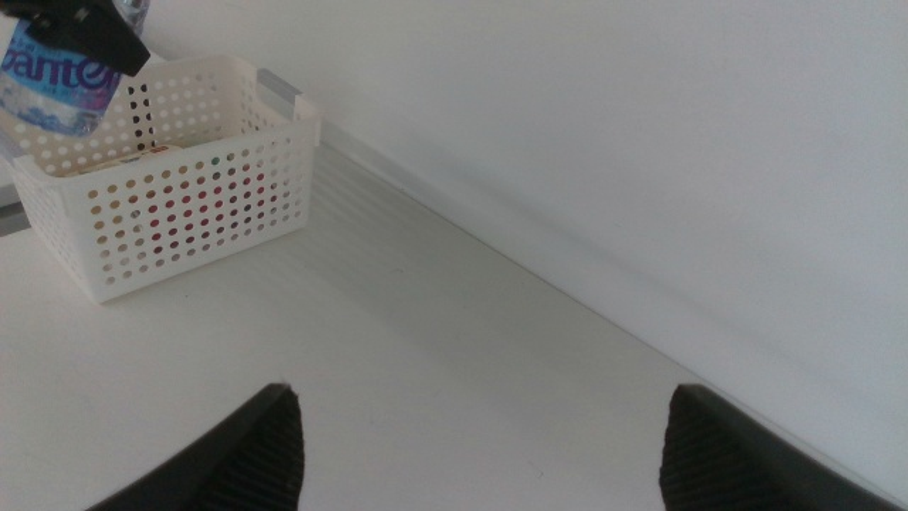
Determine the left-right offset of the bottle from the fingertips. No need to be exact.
left: 26 centimetres
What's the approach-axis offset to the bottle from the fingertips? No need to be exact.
32 centimetres
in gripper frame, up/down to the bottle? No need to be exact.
up: 3 centimetres
